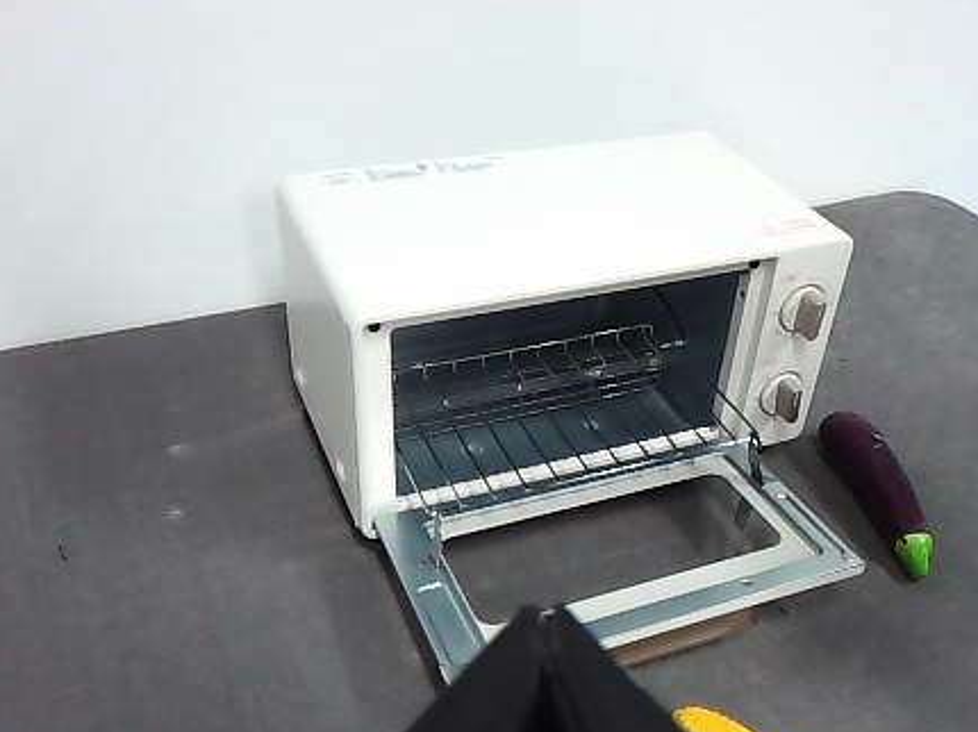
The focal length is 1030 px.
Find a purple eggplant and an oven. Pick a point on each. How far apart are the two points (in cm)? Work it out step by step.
Purple eggplant: pixel (856, 451), depth ≈ 80.0 cm
Oven: pixel (558, 348), depth ≈ 85.7 cm
Gap across the image ≈ 24.5 cm
Depth gap = 85.7 - 80.0 = 5.7 cm
Total distance = sqrt(gap across the image^2 + depth gap^2) = sqrt(24.5^2 + 5.7^2) = 25.2 cm
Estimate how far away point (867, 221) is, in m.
1.203
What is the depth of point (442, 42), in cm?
91.0
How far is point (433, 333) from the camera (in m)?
0.822
